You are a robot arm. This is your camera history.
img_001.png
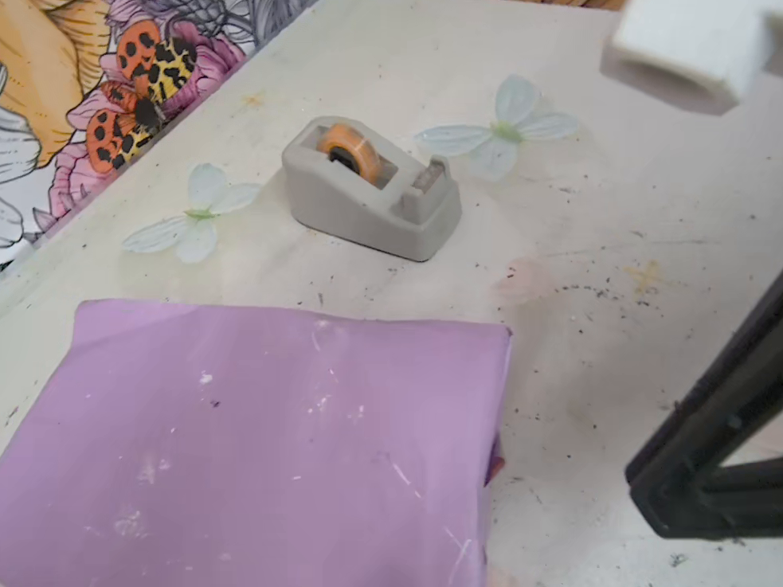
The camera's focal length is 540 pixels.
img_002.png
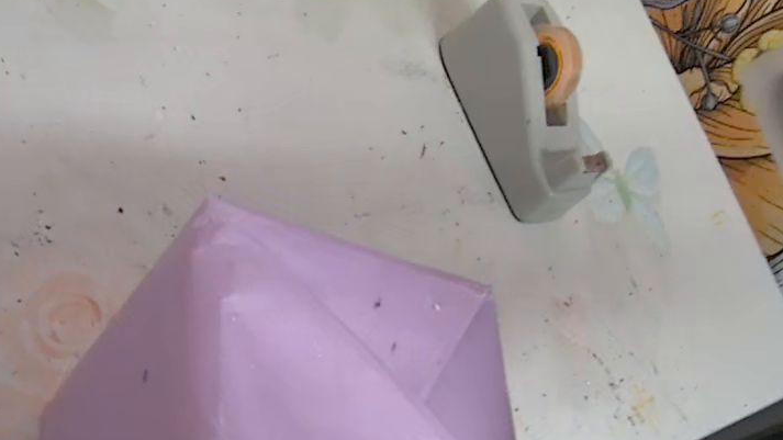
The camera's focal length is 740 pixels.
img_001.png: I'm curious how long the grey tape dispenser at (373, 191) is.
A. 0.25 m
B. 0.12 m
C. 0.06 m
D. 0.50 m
B.
